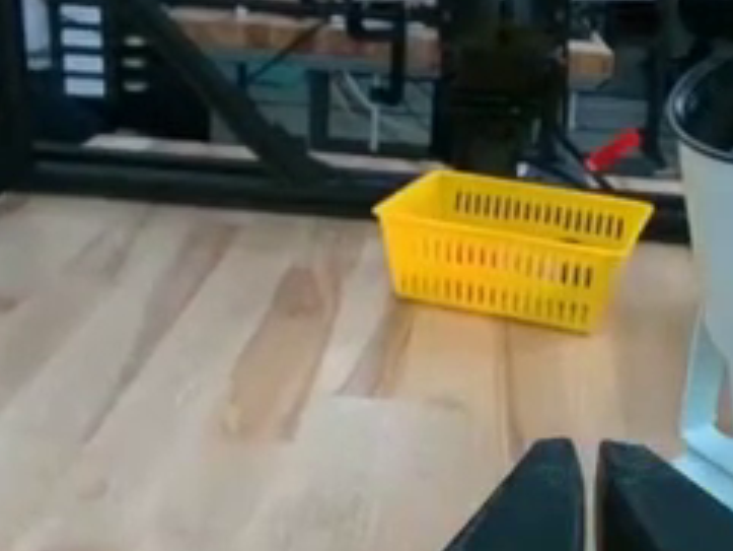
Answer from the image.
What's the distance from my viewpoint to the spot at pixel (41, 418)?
Around 462 mm.
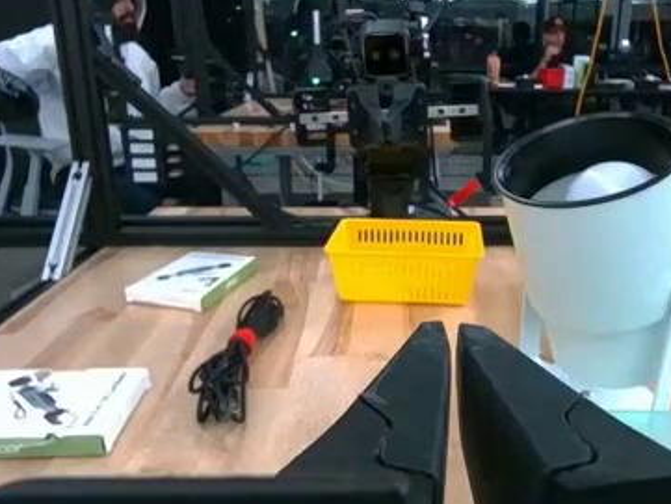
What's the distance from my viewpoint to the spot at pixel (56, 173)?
Around 2291 mm.
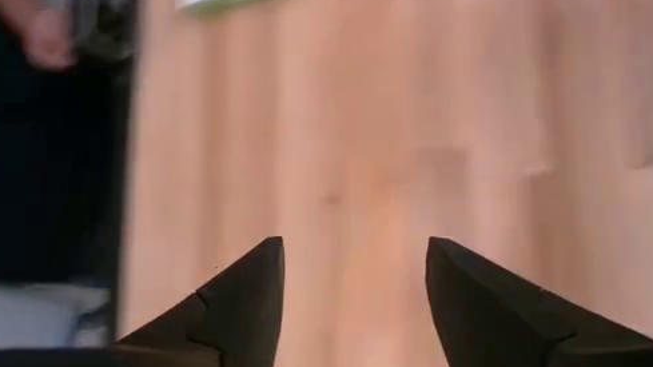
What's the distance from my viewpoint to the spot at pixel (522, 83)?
Around 264 mm.
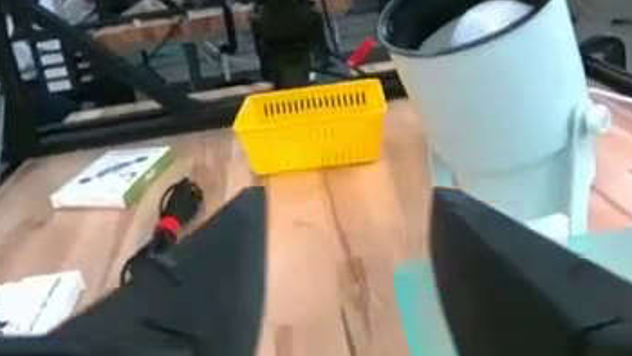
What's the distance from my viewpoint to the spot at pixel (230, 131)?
Around 734 mm.
